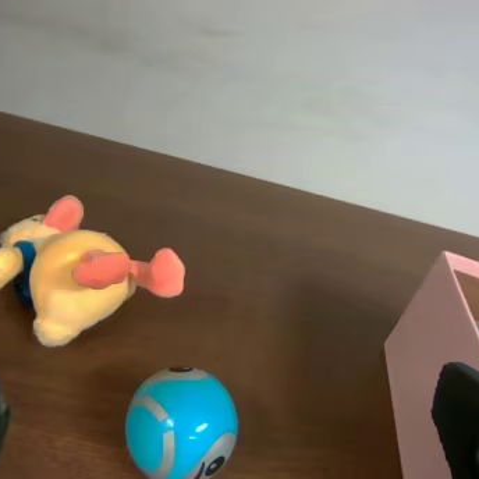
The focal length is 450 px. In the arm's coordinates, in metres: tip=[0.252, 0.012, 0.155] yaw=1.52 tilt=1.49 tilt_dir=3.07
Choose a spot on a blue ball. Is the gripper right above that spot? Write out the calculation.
Blue ball: pixel (181, 414)
Spot straight below the gripper: below the image
Error right in the image ~ 0.009 m
Error up in the image ~ 0.076 m
Image right, in the arm's axes = (cos(yaw), sin(yaw)) = (cos(1.52), sin(1.52)) = (0.051, 0.999)
Image up, in the arm's axes = (-sin(yaw), cos(yaw)) = (-0.999, 0.051)
Move = error right * image right + error up * image up = 0.009 * (0.051, 0.999) + 0.076 * (-0.999, 0.051) = (-0.075, 0.013) m
Goal = tip + move = (0.252, 0.012) + (-0.075, 0.013) = (0.177, 0.025) m
Distance to move = sqrt((-0.075)**2 + 0.013**2) = 0.076 m
Lined up (within 0.02 m)? 0.076 >= 0.02, so no
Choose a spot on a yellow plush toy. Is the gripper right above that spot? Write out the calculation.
Yellow plush toy: pixel (73, 269)
Spot straight below the gripper: below the image
Error right in the image ~ -0.067 m
Error up in the image ~ 0.160 m
Image right, in the arm's axes = (cos(yaw), sin(yaw)) = (cos(1.52), sin(1.52)) = (0.051, 0.999)
Image up, in the arm's axes = (-sin(yaw), cos(yaw)) = (-0.999, 0.051)
Move = error right * image right + error up * image up = -0.067 * (0.051, 0.999) + 0.160 * (-0.999, 0.051) = (-0.163, -0.059) m
Goal = tip + move = (0.252, 0.012) + (-0.163, -0.059) = (0.089, -0.047) m
Distance to move = sqrt((-0.163)**2 + (-0.059)**2) = 0.173 m
Lined up (within 0.02 m)? 0.173 >= 0.02, so no
